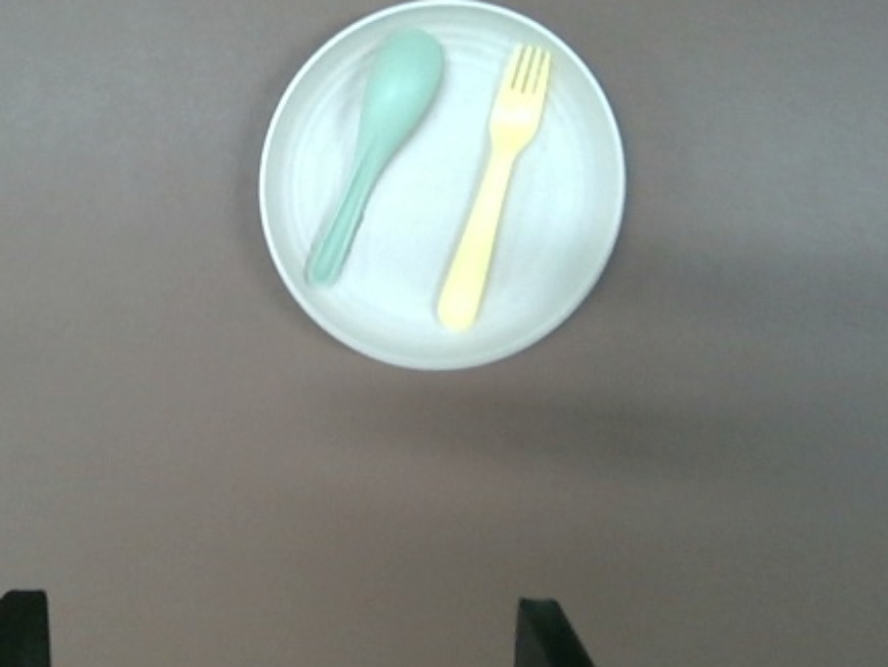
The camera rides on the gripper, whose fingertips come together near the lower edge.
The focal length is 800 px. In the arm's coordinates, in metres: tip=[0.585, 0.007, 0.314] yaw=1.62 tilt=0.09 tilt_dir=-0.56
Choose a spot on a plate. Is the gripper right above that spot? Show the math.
Plate: at (561, 219)
Where the gripper would land: (344, 358)
Gap right in the image ≈ 0.126 m
Gap up in the image ≈ 0.081 m
Image right, in the arm's axes = (cos(yaw), sin(yaw)) = (cos(1.62), sin(1.62)) = (-0.049, 0.999)
Image up, in the arm's axes = (-sin(yaw), cos(yaw)) = (-0.999, -0.049)
Move = gap right * image right + gap up * image up = 0.126 * (-0.049, 0.999) + 0.081 * (-0.999, -0.049) = (-0.087, 0.122) m
New position = tip + move = (0.585, 0.007) + (-0.087, 0.122) = (0.498, 0.129) m
Distance to move = sqrt((-0.087)^2 + 0.122^2) = 0.150 m
Lined up (within 0.02 m)? 0.150 >= 0.02, so no
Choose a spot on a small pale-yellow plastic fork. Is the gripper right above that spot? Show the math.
Small pale-yellow plastic fork: at (520, 99)
Where the gripper would land: (344, 358)
Gap right in the image ≈ 0.100 m
Gap up in the image ≈ 0.147 m
Image right, in the arm's axes = (cos(yaw), sin(yaw)) = (cos(1.62), sin(1.62)) = (-0.049, 0.999)
Image up, in the arm's axes = (-sin(yaw), cos(yaw)) = (-0.999, -0.049)
Move = gap right * image right + gap up * image up = 0.100 * (-0.049, 0.999) + 0.147 * (-0.999, -0.049) = (-0.152, 0.093) m
New position = tip + move = (0.585, 0.007) + (-0.152, 0.093) = (0.433, 0.100) m
Distance to move = sqrt((-0.152)^2 + 0.093^2) = 0.178 m
Lined up (within 0.02 m)? 0.178 >= 0.02, so no
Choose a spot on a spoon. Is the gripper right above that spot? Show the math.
Spoon: at (402, 86)
Where the gripper would land: (344, 358)
Gap right in the image ≈ 0.035 m
Gap up in the image ≈ 0.154 m
Image right, in the arm's axes = (cos(yaw), sin(yaw)) = (cos(1.62), sin(1.62)) = (-0.049, 0.999)
Image up, in the arm's axes = (-sin(yaw), cos(yaw)) = (-0.999, -0.049)
Move = gap right * image right + gap up * image up = 0.035 * (-0.049, 0.999) + 0.154 * (-0.999, -0.049) = (-0.156, 0.027) m
New position = tip + move = (0.585, 0.007) + (-0.156, 0.027) = (0.429, 0.034) m
Distance to move = sqrt((-0.156)^2 + 0.027^2) = 0.158 m
Lined up (within 0.02 m)? 0.158 >= 0.02, so no
